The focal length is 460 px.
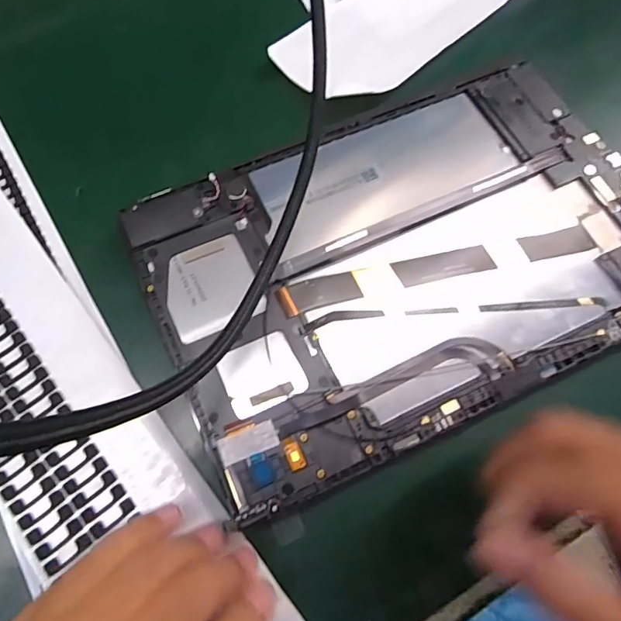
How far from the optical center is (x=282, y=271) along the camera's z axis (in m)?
0.208

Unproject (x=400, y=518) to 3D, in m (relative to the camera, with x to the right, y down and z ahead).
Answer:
(0.036, 0.089, 0.214)

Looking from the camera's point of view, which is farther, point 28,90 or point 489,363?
point 28,90

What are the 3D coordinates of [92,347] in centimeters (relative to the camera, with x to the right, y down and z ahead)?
(-10.5, 1.8, 21.0)

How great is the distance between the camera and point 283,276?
0.684ft

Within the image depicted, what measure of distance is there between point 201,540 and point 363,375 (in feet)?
0.292

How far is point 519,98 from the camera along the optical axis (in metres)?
0.259

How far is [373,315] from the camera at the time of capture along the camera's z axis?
0.212 metres

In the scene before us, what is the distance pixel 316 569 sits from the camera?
0.203 meters

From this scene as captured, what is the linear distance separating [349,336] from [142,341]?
99 millimetres

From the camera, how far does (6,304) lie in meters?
0.204

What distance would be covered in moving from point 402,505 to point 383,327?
77 mm

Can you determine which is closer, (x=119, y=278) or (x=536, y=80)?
(x=119, y=278)

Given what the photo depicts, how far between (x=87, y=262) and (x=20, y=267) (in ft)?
0.104

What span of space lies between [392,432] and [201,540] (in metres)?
0.084

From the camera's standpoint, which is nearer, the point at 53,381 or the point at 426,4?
the point at 53,381

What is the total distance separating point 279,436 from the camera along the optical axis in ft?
0.620

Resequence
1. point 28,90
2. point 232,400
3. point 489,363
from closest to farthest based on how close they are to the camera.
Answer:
1. point 232,400
2. point 489,363
3. point 28,90

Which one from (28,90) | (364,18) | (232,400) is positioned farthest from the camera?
(364,18)

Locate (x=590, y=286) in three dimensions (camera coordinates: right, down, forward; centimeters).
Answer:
(12.4, -1.2, 23.2)

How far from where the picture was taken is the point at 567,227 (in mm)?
241

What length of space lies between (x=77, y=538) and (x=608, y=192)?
0.288 metres

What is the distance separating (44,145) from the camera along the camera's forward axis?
0.246 meters
